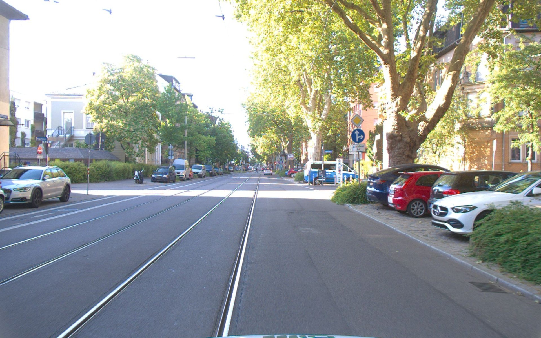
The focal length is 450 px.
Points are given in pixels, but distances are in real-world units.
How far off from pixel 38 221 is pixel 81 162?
2897 centimetres

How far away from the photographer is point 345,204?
63.6 ft

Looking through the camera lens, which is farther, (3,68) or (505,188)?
(3,68)

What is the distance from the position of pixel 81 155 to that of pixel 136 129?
1040 centimetres

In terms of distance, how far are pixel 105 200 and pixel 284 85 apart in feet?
106

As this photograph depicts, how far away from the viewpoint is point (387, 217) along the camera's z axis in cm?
1422

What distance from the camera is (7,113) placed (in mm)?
26583

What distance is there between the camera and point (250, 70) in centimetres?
4883

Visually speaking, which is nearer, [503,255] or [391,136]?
[503,255]

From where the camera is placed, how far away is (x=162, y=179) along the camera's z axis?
4418cm

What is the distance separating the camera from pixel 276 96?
57155mm

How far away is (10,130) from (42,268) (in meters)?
23.8

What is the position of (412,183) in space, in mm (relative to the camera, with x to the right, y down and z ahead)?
(4357, 511, 14421)

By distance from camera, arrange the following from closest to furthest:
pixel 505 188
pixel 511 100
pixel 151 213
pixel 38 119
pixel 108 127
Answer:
pixel 505 188
pixel 151 213
pixel 511 100
pixel 108 127
pixel 38 119

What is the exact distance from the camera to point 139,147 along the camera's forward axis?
49719 millimetres

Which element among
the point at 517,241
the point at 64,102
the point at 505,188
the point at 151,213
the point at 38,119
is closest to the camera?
the point at 517,241

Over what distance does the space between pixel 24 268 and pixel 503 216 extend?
26.7 ft

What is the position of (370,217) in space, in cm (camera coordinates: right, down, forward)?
(314, 159, 1487)

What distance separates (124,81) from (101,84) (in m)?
2.49

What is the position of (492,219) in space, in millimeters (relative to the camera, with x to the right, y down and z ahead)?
(3928, 914, 8199)

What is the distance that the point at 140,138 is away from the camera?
4960cm

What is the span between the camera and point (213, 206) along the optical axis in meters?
18.0

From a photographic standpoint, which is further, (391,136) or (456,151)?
(456,151)
